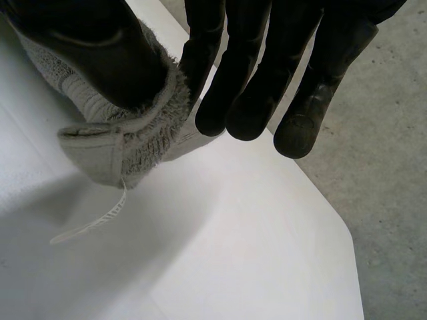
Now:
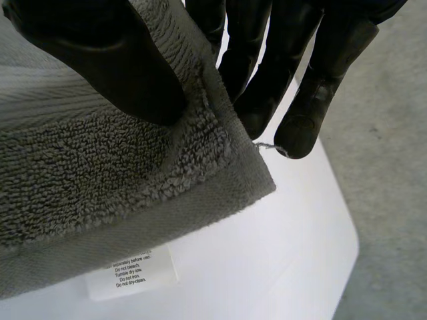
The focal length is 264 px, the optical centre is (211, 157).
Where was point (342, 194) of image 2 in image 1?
[320, 191]
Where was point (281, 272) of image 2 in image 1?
[313, 272]
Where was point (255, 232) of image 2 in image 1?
[280, 243]
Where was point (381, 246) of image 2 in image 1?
[366, 224]
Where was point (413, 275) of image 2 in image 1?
[400, 239]
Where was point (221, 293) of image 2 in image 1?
[281, 307]
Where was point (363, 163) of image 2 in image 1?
[328, 158]
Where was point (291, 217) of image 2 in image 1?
[298, 221]
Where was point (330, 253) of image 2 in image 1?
[335, 244]
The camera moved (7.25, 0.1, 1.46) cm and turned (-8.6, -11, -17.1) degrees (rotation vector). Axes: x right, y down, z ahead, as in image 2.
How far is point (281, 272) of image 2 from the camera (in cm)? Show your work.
In image 1: (313, 272)
Lens distortion: small
With the camera's turn undone = (313, 272) rotated by (8.6, 11, 17.1) degrees = (332, 268)
Shift in x = 332 - 281 = 51 px
Pixels from centre = 332 - 211 = 121 px
Depth = (focal length · move right - pixels from centre · move ahead) / shift = (264 · 7.25 - 121 · 1.46) / 51 = (1914 - 176.66) / 51 = 1737.34 / 51 = 34.1 cm
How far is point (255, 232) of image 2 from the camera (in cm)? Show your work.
In image 1: (280, 243)
Lens distortion: small
With the camera's turn undone = (280, 243) rotated by (8.6, 11, 17.1) degrees = (309, 229)
Shift in x = 309 - 255 = 54 px
Pixels from centre = 309 - 211 = 98 px
Depth = (focal length · move right - pixels from centre · move ahead) / shift = (264 · 7.25 - 98 · 1.46) / 54 = (1914 - 143.08) / 54 = 1770.92 / 54 = 32.8 cm
